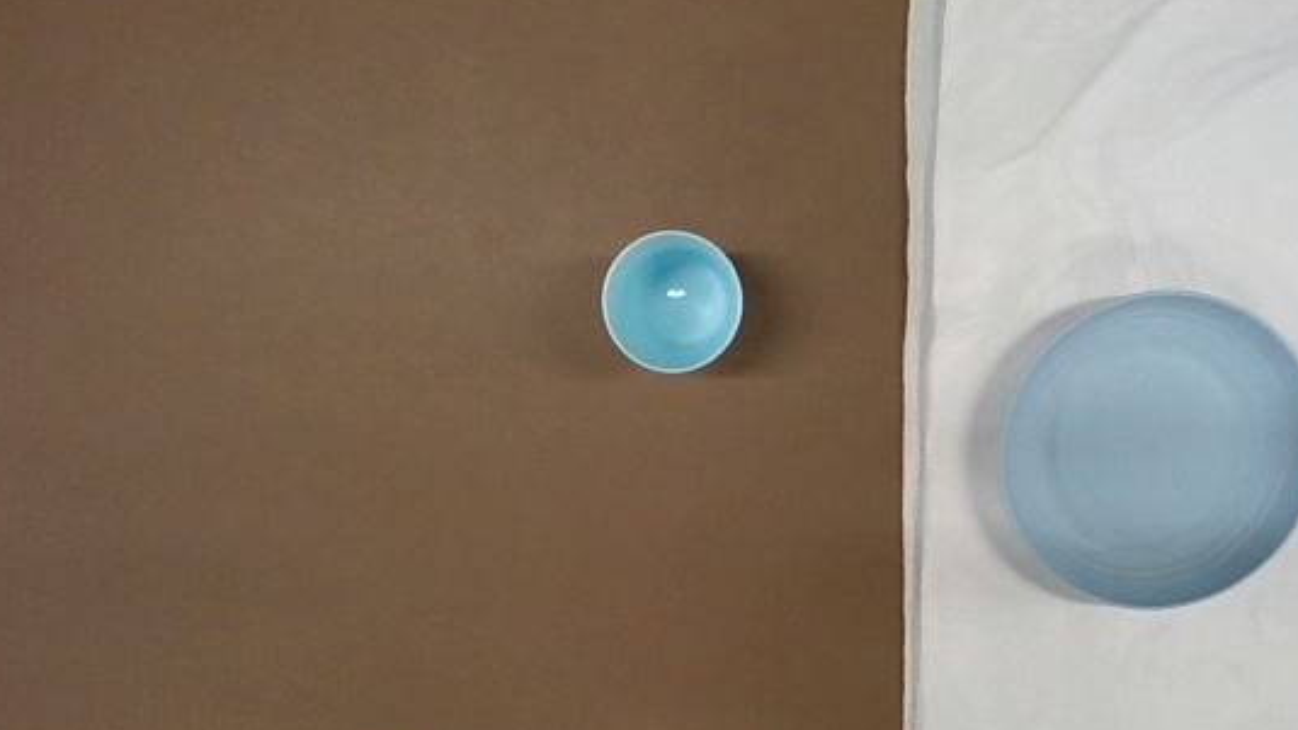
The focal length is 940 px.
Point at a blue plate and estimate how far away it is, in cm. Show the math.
Pixel: (1163, 428)
Endpoints: (1045, 564), (1273, 336)
Span in the image = √((1273 − 1045)² + (564 − 336)²) = 322 px
Real span ≈ 19.7 cm
Depth = focal length × real span ÷ span in the image = 940 × 19.7 ÷ 322 = 57.5 cm
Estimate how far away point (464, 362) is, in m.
0.60
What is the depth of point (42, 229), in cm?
59.1
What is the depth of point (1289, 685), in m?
0.62
